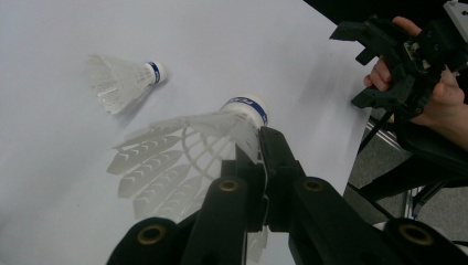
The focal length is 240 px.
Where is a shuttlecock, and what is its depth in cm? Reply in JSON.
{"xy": [123, 78], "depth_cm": 24.3}
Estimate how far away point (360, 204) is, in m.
0.52
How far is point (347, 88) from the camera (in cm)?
41.3
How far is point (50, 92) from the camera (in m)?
0.26
